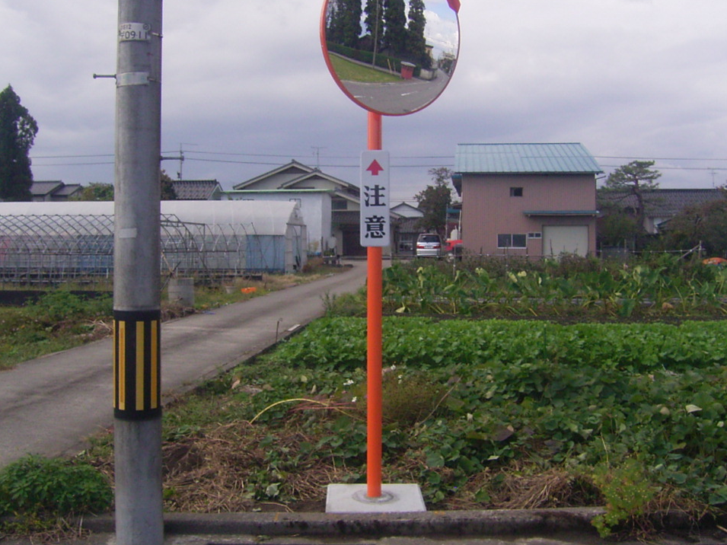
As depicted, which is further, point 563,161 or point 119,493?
point 563,161

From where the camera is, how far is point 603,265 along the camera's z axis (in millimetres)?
18754

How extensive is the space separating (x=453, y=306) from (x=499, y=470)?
9.37 m

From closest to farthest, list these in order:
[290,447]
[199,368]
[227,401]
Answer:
[290,447]
[227,401]
[199,368]

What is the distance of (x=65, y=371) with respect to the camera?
338 inches

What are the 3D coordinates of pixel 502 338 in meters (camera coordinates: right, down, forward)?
(1.62, 0.77, 8.39)

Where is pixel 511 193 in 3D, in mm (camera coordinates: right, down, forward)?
(7300, -3920, 35002)

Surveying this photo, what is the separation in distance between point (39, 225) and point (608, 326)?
2033 centimetres

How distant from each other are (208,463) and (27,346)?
286 inches

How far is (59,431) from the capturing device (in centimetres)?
590

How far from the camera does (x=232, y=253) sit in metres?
27.2

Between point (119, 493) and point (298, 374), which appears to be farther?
point (298, 374)

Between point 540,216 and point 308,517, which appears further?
point 540,216

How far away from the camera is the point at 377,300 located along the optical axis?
4.17 metres

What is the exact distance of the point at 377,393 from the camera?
419 cm

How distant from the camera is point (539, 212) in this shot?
112 feet

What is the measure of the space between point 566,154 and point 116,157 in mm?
34942

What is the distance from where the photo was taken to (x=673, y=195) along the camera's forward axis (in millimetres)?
50931

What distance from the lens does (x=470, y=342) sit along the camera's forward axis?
26.5 feet

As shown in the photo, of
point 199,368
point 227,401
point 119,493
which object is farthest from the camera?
point 199,368

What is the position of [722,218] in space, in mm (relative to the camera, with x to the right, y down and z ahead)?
(15675, -2404, 31284)

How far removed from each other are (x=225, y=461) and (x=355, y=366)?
3279mm

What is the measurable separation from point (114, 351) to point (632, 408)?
379cm
